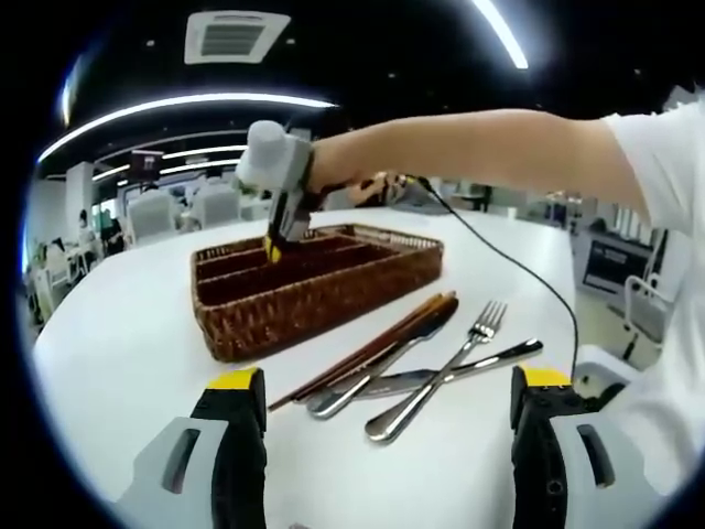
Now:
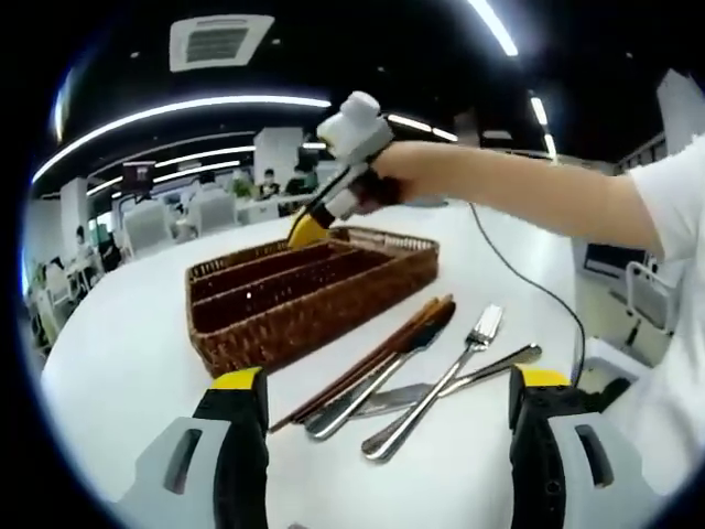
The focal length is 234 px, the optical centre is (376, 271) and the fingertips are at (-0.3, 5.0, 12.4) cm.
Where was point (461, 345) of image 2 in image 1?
[464, 336]
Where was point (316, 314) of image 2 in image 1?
[324, 298]
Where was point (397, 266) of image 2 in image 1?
[403, 260]
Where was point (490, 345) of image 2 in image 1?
[493, 338]
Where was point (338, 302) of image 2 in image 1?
[345, 289]
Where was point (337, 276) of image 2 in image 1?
[344, 265]
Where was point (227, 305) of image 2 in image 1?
[233, 286]
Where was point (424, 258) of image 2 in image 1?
[429, 255]
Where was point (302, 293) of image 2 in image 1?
[310, 276]
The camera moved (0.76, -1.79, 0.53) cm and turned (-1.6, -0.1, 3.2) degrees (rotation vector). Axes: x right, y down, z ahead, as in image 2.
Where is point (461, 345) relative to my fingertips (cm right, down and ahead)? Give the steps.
Match in image 1: (464, 336)
Lens distortion: small
With the camera's turn undone = (464, 336) rotated by (1.6, 0.1, -3.2) degrees = (467, 324)
Parallax in y = 324 − 345 = -21 px
Pixels from centre = 324 − 271 = 53 px
Depth = (focal length × move down − pixels from centre × move ahead) / parallax = (234 × (-1.79) − 53 × 0.53) / (-21) = (-418.86 − 28.09) / (-21) = -446.95 / (-21) = 21.3 cm
Right of the camera ≈ 8.3 cm
Down from the camera ≈ 7.3 cm
From the fingertips = (right, down, depth) − fingertips = (8.3, 7.3, 21.3) − (-0.3, 5.0, 12.4) = (8.6, 2.3, 8.9) cm
Between the fingers? no
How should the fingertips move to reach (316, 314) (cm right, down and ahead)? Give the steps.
Match in image 1: (324, 298)
Lens distortion: small
With the camera's turn undone = (324, 298) rotated by (1.6, 0.1, -3.2) degrees = (326, 294)
Parallax in y = 294 − 314 = -20 px
Pixels from centre = 294 − 271 = 23 px
Depth = (focal length × move down − pixels from centre × move ahead) / parallax = (234 × (-1.79) − 23 × 0.53) / (-20) = (-418.86 − 12.19) / (-20) = -431.05 / (-20) = 21.6 cm
Right of the camera ≈ -5.8 cm
Down from the camera ≈ 4.2 cm
From the fingertips = (right, down, depth) − fingertips = (-5.8, 4.2, 21.6) − (-0.3, 5.0, 12.4) = (-5.5, -0.8, 9.2) cm
Between the fingers? no
